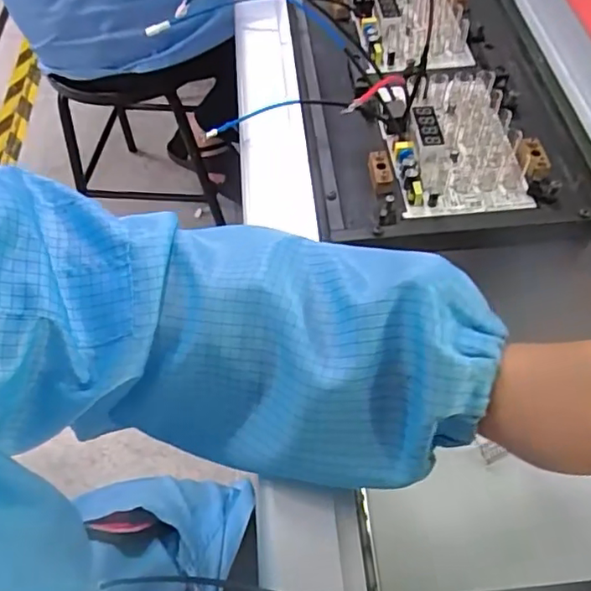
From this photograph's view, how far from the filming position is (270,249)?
0.29m

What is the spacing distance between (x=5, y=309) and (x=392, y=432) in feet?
0.57

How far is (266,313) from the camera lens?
262 millimetres

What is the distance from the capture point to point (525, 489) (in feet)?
1.38

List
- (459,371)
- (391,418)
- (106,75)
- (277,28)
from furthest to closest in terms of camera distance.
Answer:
(106,75) → (277,28) → (391,418) → (459,371)

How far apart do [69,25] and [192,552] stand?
2.634 feet

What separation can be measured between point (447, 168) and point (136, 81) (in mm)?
728

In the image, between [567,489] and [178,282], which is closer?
[178,282]

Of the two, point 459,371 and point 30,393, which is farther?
point 30,393

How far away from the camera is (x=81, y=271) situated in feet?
0.93

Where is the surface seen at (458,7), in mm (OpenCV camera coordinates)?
(140, -247, 488)

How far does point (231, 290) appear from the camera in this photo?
0.26 metres

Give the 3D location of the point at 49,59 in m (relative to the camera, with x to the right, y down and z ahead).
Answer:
(-0.408, -0.393, 0.953)

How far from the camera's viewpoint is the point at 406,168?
0.40 metres

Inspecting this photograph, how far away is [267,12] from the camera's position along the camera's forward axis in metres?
0.52

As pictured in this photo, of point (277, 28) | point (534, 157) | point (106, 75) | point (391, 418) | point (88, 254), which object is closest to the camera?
point (391, 418)

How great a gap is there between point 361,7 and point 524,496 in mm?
433

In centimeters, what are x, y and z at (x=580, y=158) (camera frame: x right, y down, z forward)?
(20.6, -9.9, 41.0)

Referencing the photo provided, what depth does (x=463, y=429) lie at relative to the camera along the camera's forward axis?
0.24m

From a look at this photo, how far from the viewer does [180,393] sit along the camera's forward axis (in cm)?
28.1

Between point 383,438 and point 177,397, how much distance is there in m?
0.10

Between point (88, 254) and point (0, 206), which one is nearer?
point (0, 206)

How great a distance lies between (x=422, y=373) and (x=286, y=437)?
7.1 centimetres
